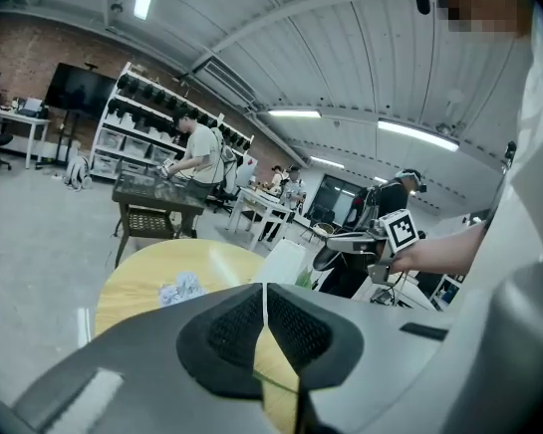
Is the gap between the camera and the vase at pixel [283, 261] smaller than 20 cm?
no
